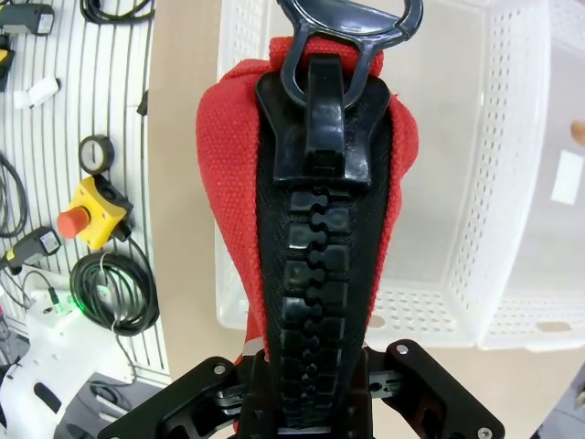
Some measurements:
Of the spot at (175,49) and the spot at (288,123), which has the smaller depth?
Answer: The spot at (288,123).
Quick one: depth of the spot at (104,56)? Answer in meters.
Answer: Around 0.379 m.
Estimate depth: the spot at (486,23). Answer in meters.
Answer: Around 0.209 m.
